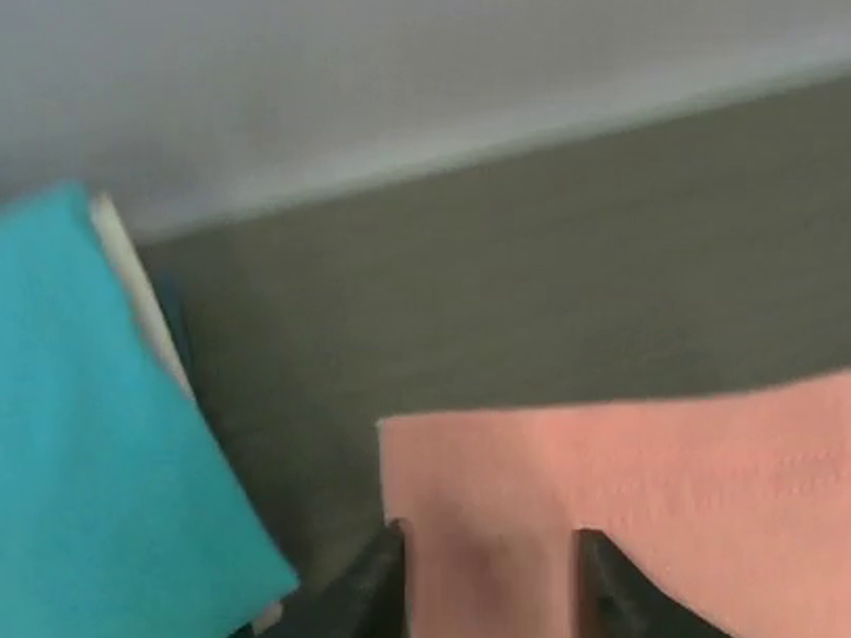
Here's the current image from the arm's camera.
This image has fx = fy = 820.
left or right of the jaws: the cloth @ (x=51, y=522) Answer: left
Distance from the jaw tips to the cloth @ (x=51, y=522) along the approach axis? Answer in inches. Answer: 3 in
